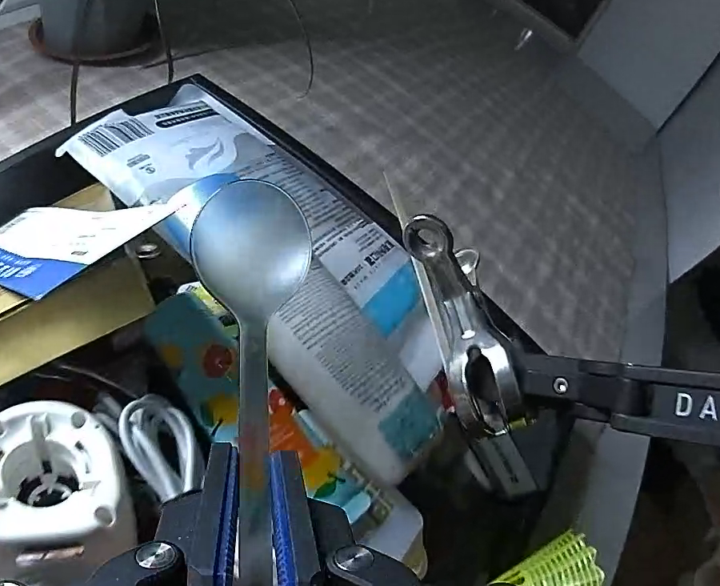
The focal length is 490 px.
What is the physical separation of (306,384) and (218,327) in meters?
0.040

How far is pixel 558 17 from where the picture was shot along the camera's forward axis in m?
1.236

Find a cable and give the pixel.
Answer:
(155, 433)

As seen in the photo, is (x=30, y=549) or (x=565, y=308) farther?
(x=565, y=308)

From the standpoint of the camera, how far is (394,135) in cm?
48.5

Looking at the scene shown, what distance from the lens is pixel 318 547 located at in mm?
81

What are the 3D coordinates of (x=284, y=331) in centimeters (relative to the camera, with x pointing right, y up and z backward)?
(-2.9, -1.5, -18.9)

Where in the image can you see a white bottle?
[331,345]

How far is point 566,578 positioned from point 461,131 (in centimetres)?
48.6

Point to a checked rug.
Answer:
(451, 89)

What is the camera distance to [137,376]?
17.7 cm

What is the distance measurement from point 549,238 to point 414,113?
201 mm

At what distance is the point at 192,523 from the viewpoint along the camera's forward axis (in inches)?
3.24

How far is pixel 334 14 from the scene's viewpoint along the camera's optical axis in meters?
0.630

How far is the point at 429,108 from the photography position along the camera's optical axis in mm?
555

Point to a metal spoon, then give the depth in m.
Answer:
(251,257), 0.157 m

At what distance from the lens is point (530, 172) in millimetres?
578

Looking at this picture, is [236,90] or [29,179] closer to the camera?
[29,179]

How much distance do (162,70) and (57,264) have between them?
1.085ft

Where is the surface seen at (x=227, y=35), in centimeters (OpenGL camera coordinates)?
(-13.4, 29.3, -48.6)

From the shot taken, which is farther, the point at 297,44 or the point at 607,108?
the point at 607,108

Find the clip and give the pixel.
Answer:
[463, 329]

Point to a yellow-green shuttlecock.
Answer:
(567, 577)
